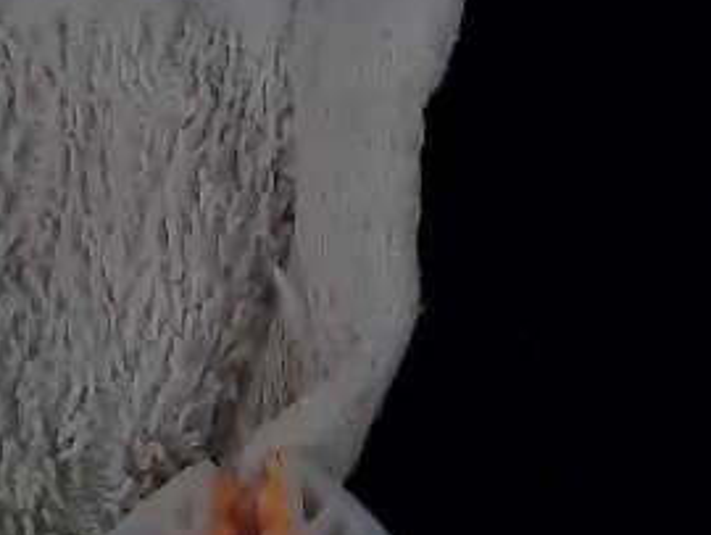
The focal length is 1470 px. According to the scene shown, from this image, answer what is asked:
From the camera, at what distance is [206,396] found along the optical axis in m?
0.12

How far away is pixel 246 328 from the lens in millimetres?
118

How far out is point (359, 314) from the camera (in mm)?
119

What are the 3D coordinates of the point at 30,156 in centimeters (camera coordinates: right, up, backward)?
(-2.8, 1.0, -12.6)

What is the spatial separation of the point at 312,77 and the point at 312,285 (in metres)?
0.02

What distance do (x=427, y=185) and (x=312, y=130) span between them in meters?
0.01

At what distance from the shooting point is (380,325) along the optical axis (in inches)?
4.65

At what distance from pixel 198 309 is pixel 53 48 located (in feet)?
0.09

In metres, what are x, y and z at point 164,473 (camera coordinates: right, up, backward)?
(-0.015, -0.017, -0.116)

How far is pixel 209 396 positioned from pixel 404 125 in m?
0.03

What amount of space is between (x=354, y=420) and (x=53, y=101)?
1.52 inches

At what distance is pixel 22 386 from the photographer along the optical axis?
4.72 inches

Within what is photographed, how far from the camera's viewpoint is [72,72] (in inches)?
4.98

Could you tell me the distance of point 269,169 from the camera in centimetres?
12.1

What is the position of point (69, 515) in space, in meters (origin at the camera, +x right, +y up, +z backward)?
(-0.023, -0.020, -0.116)

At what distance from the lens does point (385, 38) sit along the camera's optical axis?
12.1cm

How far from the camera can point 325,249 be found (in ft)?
0.39

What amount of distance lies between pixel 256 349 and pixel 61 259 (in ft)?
0.06
